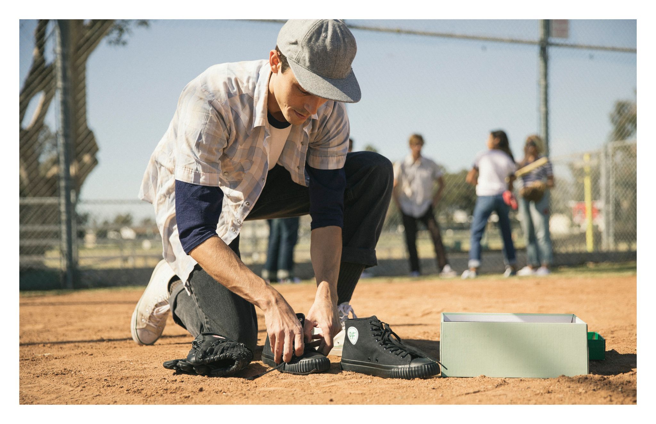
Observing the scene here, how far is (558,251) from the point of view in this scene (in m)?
8.70

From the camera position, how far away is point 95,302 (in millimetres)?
5254

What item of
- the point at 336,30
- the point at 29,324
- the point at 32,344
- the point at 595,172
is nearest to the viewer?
the point at 336,30

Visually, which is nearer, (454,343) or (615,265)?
(454,343)

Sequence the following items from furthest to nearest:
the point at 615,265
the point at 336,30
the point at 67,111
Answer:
the point at 615,265 > the point at 67,111 > the point at 336,30

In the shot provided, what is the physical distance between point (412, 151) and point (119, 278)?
13.6 feet

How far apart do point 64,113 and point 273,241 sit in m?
2.96

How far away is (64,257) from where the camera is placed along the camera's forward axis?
256 inches

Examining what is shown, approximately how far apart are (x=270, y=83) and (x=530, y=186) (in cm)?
546

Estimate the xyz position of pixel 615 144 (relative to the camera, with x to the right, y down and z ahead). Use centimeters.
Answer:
(502, -118, 938)

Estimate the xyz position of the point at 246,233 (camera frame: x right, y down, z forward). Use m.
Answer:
(-1.29, 0.33, 8.50)

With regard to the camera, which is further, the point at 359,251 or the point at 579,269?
the point at 579,269

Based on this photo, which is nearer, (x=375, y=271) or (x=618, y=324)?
(x=618, y=324)

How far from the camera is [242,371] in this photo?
222 centimetres

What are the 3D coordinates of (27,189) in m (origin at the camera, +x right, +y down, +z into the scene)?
(-4.39, -0.33, 7.86)

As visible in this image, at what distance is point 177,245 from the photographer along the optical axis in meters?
2.37

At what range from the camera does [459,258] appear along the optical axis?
9250mm

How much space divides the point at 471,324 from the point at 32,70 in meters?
7.41

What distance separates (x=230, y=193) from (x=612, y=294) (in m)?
3.91

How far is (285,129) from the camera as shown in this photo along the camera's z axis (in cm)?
238

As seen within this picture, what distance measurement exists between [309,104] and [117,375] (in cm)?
136

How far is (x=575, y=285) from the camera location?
5.69 m

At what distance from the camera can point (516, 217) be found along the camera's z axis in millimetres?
10398
